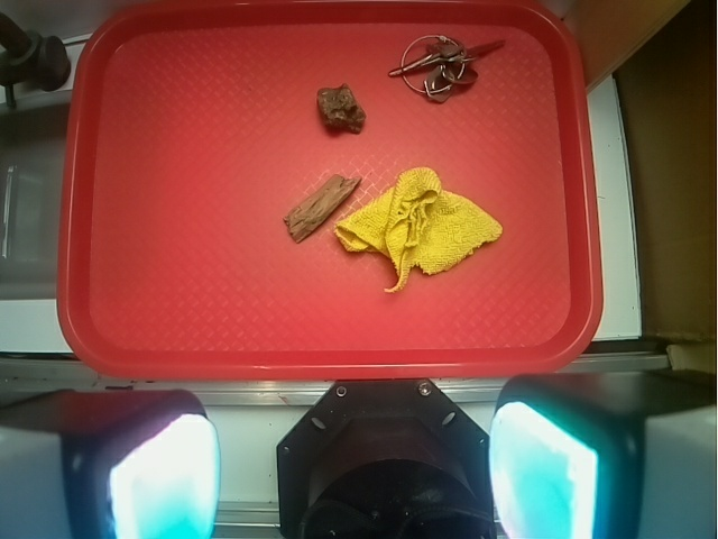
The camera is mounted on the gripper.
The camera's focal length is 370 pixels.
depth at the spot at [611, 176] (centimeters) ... 29.7
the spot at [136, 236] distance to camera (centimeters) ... 28.3
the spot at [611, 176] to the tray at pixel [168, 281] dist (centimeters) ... 37.1
